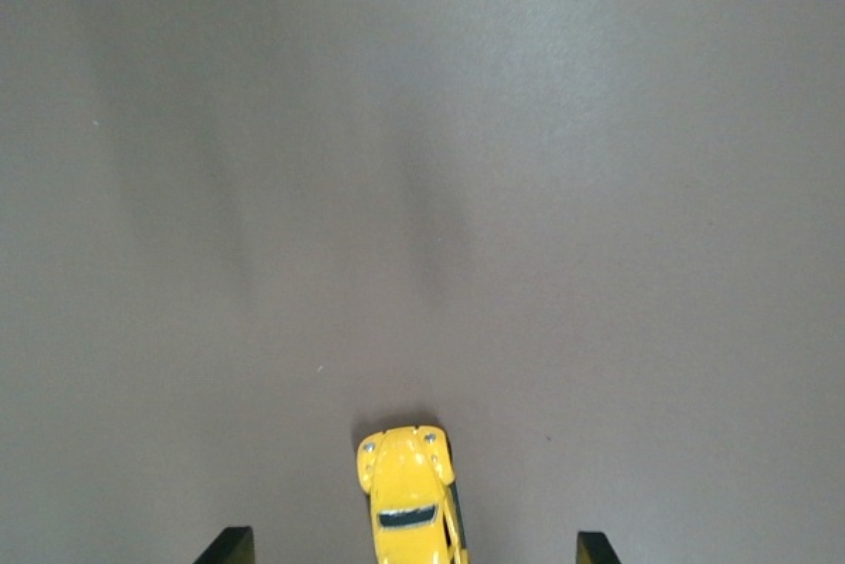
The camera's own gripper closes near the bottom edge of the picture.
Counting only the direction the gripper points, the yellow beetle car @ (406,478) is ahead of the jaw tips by 9.9 centimeters.
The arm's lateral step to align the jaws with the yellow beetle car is 1.2 centimeters to the left.
